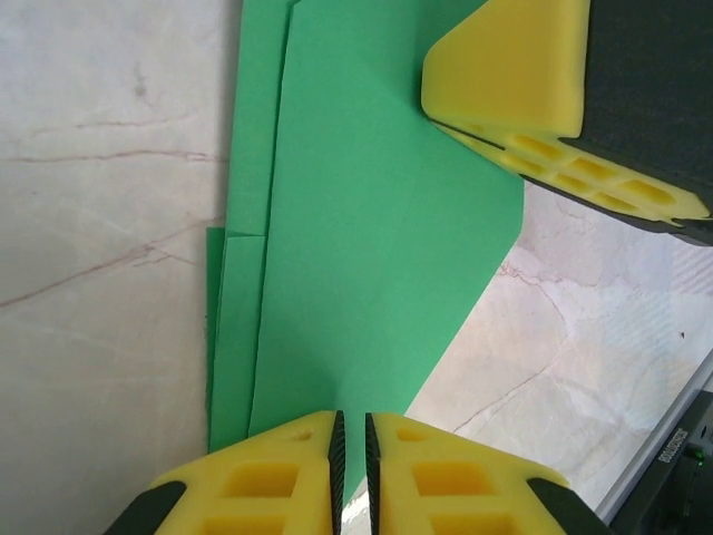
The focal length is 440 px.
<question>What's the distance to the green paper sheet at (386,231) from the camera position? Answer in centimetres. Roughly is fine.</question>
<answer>Close to 10 cm.</answer>
